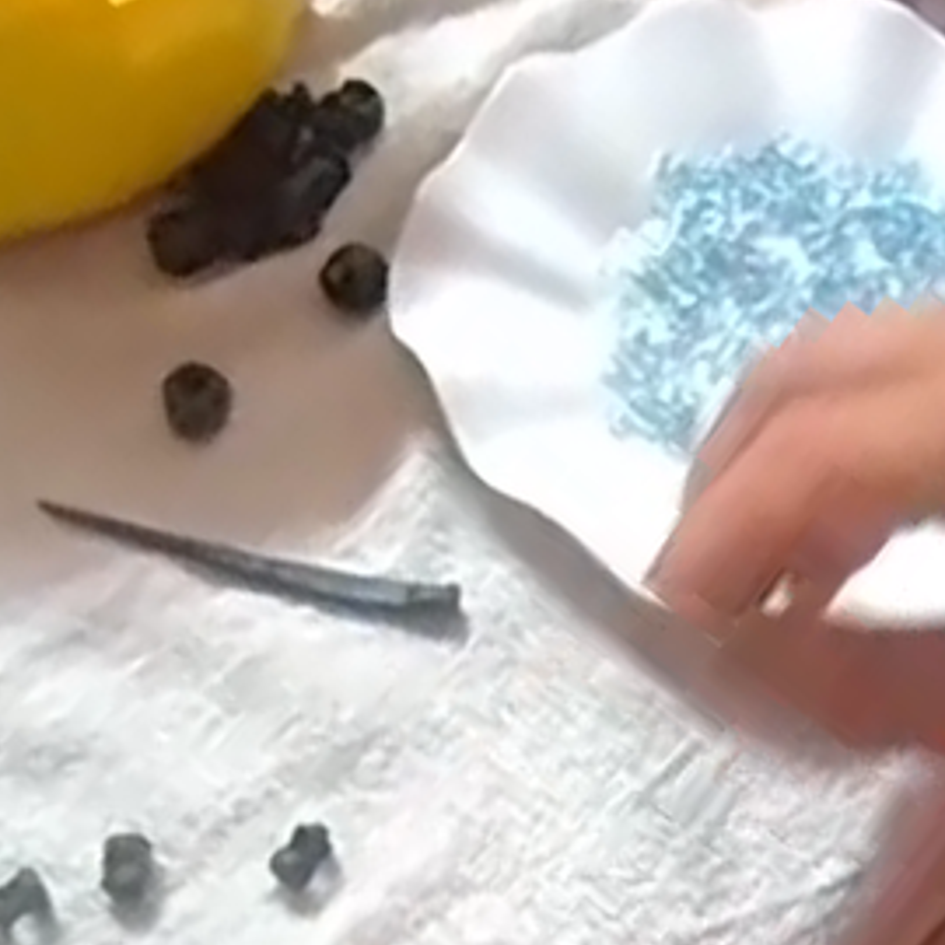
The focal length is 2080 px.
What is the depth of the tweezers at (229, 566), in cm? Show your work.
Opposite edges: (49, 515), (461, 602)
Physical span across the line of sight ≈ 8.8 cm
Span in pixels = √((461 - 49)² + (602 - 515)²) = 421 px
Depth = focal length · physical span / span in pixels = 2080 · 8.8 / 421 = 43.5 cm
